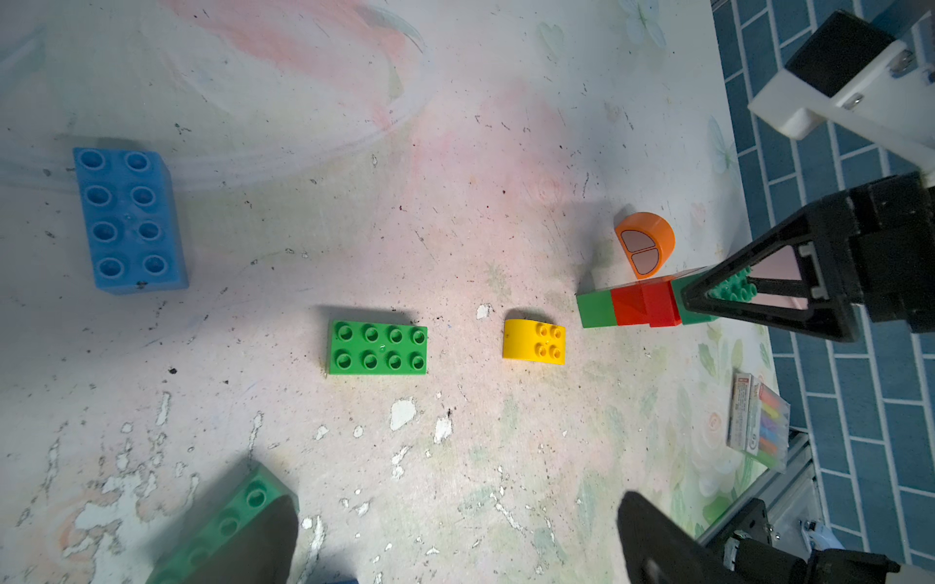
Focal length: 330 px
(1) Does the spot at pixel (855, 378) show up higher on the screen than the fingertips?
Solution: yes
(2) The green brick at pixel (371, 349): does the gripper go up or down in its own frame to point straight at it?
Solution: down
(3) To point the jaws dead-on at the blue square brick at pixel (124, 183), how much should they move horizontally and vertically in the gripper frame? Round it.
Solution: 16 centimeters left and 7 centimeters up
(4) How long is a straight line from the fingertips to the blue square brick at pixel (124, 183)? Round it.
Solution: 21 centimeters
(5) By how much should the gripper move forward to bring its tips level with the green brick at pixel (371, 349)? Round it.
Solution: 11 centimeters
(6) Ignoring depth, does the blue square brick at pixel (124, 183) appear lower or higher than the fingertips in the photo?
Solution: higher
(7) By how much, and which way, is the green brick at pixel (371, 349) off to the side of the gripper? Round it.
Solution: 5 centimeters left
